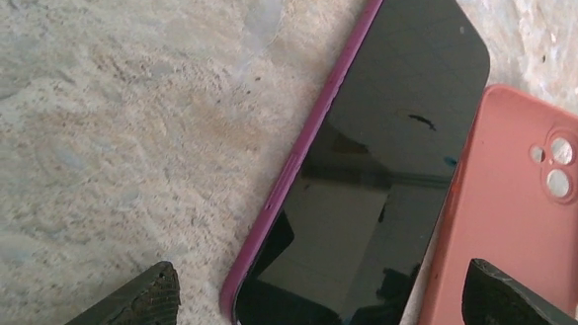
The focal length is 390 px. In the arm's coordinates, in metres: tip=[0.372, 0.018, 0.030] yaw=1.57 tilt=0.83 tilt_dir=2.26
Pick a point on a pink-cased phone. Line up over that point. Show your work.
Pink-cased phone: at (264, 221)
Spot straight below the gripper: (279, 266)
Offset right in the picture ~ -0.003 m
Offset up in the picture ~ 0.012 m
Picture right, in the arm's axes = (cos(yaw), sin(yaw)) = (cos(1.57), sin(1.57)) = (0.001, 1.000)
Picture up, in the arm's axes = (-sin(yaw), cos(yaw)) = (-1.000, 0.001)
Move = offset right * picture right + offset up * picture up = -0.003 * (0.001, 1.000) + 0.012 * (-1.000, 0.001) = (-0.012, -0.003) m
Goal = tip + move = (0.372, 0.018) + (-0.012, -0.003) = (0.360, 0.015) m
Length of the move = sqrt((-0.012)**2 + (-0.003)**2) = 0.012 m
Already lined up (within 0.02 m)? 0.012 < 0.02, so yes
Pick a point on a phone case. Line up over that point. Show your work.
Phone case: at (510, 216)
Spot straight below the gripper: (279, 266)
Offset right in the picture ~ 0.129 m
Offset up in the picture ~ 0.000 m
Picture right, in the arm's axes = (cos(yaw), sin(yaw)) = (cos(1.57), sin(1.57)) = (0.001, 1.000)
Picture up, in the arm's axes = (-sin(yaw), cos(yaw)) = (-1.000, 0.001)
Move = offset right * picture right + offset up * picture up = 0.129 * (0.001, 1.000) + 0.000 * (-1.000, 0.001) = (0.000, 0.129) m
Goal = tip + move = (0.372, 0.018) + (0.000, 0.129) = (0.372, 0.147) m
Length of the move = sqrt(0.000**2 + 0.129**2) = 0.129 m
Already lined up (within 0.02 m)? 0.129 >= 0.02, so no
